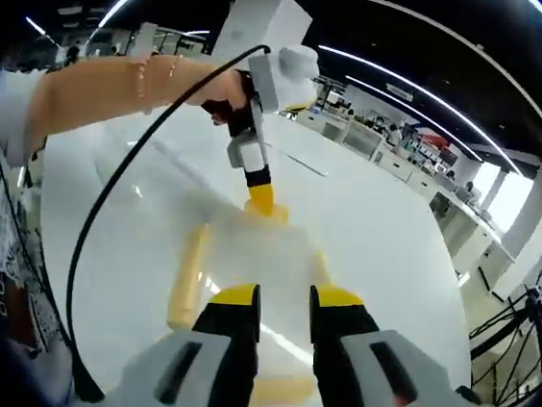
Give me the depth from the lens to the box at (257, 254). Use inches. 8.8
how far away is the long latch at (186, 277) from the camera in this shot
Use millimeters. 169
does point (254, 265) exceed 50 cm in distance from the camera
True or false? False
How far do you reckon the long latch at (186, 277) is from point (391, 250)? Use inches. 13.2
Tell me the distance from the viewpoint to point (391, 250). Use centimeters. 31.9
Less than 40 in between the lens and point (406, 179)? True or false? False
